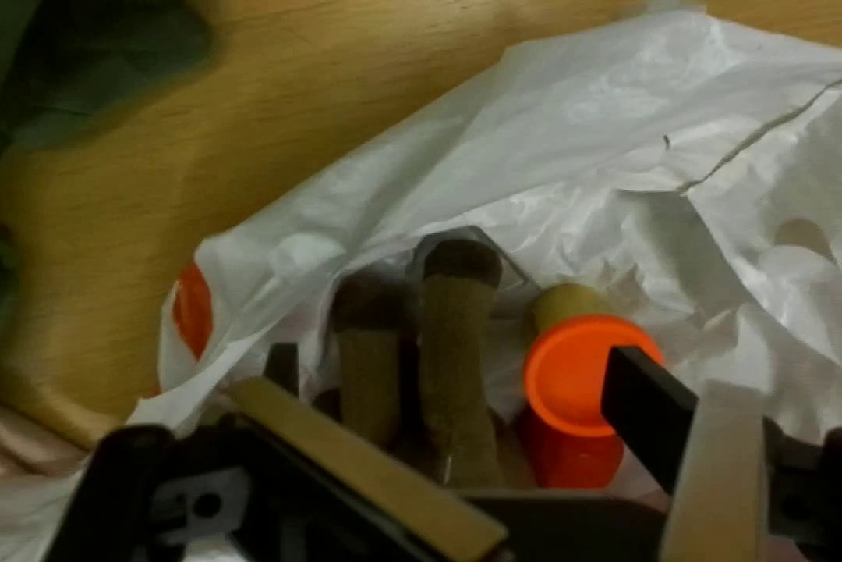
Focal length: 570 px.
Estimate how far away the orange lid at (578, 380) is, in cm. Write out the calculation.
True span ≈ 5.0 cm
Edges: (549, 424), (620, 318)
Span in the image = √((620 - 549)² + (424 - 318)²) = 128 px
Depth = focal length × true span / span in the image = 570 × 5.0 / 128 = 22.3 cm
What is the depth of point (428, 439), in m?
0.226
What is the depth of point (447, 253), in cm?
22.8
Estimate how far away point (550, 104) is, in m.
0.182
